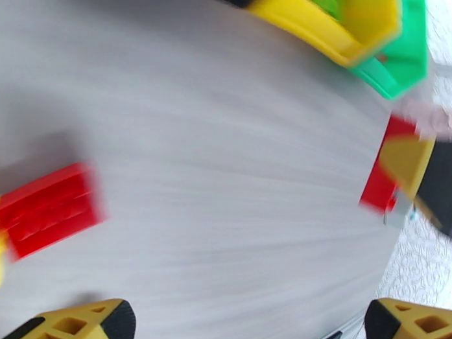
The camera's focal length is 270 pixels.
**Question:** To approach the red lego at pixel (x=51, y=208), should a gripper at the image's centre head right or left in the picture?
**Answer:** Left

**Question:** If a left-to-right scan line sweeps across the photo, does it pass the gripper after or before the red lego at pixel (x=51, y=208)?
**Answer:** After

